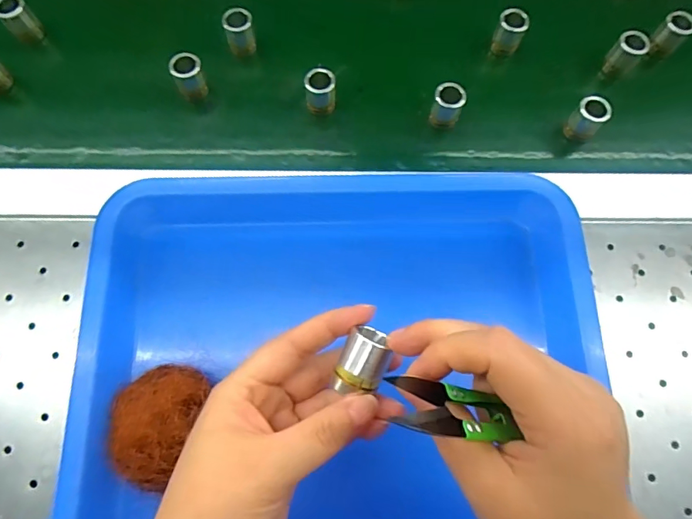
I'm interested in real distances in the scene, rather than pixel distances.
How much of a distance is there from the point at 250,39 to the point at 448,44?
0.181 m

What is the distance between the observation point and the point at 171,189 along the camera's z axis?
302 millimetres

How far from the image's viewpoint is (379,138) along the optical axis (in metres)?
0.363

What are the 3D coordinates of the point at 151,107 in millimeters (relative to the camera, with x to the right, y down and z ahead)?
(-166, -130, 376)

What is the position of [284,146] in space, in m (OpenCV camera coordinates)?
(-0.049, -0.091, 0.356)

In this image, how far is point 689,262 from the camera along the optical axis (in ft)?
1.073

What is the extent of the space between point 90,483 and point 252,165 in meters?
0.235

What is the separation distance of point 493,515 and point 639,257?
0.817ft

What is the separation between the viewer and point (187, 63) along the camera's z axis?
33.8 cm

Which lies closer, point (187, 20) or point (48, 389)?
point (48, 389)

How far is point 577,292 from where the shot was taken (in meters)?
0.287

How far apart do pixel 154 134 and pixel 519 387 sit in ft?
1.097

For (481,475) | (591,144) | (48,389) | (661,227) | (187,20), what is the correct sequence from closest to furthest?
(481,475) → (48,389) → (661,227) → (591,144) → (187,20)

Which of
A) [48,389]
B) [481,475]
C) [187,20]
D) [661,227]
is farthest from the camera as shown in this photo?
[187,20]

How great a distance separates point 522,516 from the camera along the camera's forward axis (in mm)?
159

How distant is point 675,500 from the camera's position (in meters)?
0.281

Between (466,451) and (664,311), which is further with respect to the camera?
(664,311)

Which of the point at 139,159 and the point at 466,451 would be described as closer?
the point at 466,451

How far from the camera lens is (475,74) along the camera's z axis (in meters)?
0.402

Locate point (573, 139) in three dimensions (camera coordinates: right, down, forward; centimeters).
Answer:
(18.8, -9.9, 36.4)

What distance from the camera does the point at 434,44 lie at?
15.91 inches

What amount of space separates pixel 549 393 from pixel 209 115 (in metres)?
0.330

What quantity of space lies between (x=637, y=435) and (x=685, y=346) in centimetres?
7.4
